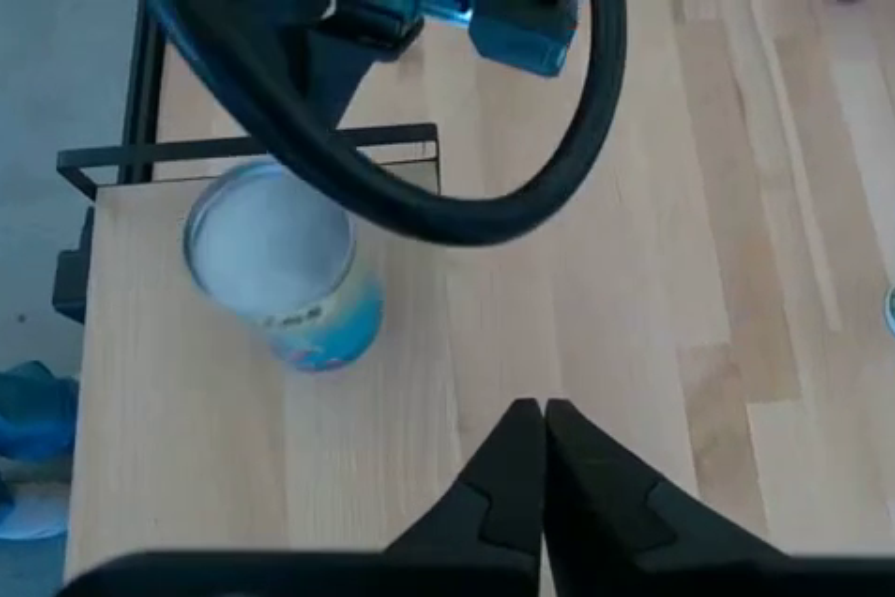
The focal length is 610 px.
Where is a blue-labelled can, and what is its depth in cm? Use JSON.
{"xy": [274, 260], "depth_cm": 24.5}
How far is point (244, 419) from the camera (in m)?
0.316
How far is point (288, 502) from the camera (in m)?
0.305
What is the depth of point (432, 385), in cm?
32.3
